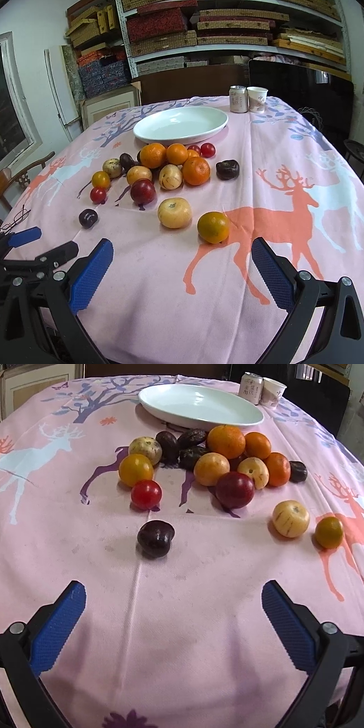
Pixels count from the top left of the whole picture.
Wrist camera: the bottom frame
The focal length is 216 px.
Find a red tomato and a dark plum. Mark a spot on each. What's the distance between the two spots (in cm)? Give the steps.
Red tomato: pixel (146, 494), depth: about 20.5 cm
Dark plum: pixel (156, 538), depth: about 17.2 cm
Difference across the image: about 4.1 cm
Depth difference = 20.5 - 17.2 = 3.3 cm
Straight-line distance = sqrt(difference across the image^2 + depth difference^2) = sqrt(4.1^2 + 3.3^2) = 5.3 cm
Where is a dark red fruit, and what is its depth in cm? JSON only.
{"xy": [234, 489], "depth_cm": 20.8}
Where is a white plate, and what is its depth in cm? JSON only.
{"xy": [201, 406], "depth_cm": 43.0}
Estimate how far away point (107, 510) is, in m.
0.21
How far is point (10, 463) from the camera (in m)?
0.24
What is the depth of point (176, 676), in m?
0.12
